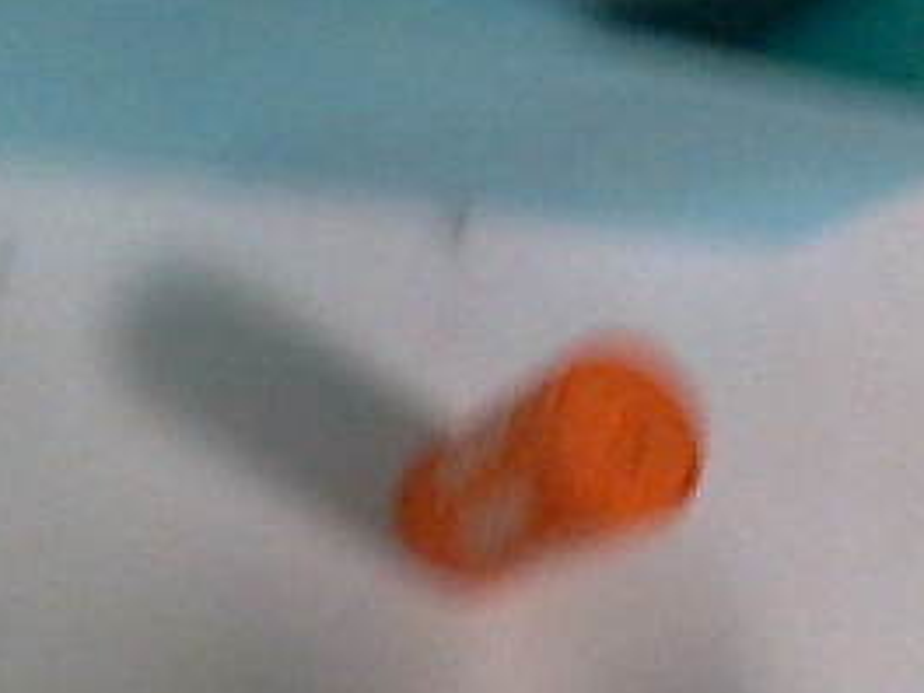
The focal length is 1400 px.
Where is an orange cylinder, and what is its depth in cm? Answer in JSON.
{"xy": [582, 460], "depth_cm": 30.4}
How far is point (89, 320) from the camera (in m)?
0.355
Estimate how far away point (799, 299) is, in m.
0.484
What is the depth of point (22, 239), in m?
0.353
